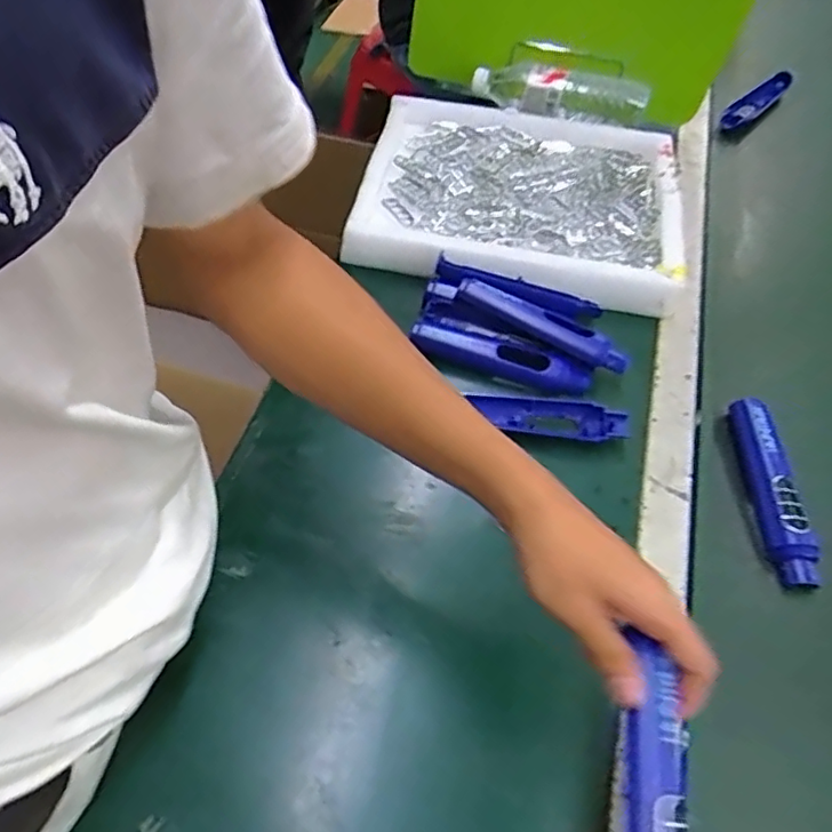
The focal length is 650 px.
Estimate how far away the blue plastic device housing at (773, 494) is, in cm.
55.9
